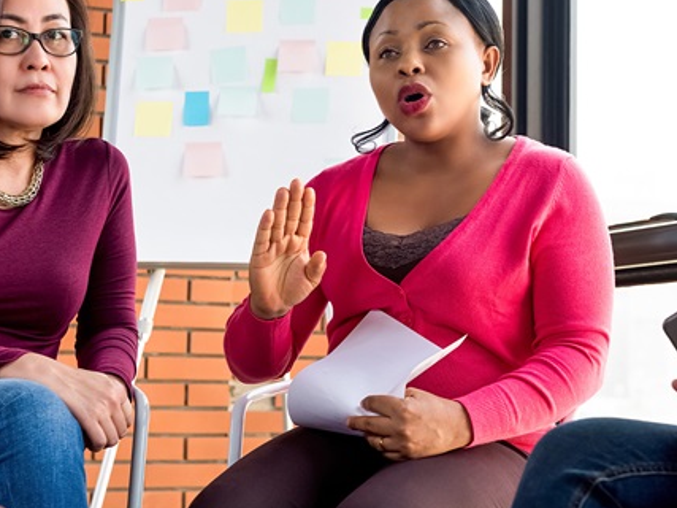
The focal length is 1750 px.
Ignore everything else; how wide is the pink cardigan at 470,292 (feet)? A rough figure will do. Answer: 2 feet
Give the depth of the black eyeglasses at 45,38 relative to the camera. [feet] A rough figure will do. Answer: 9 feet
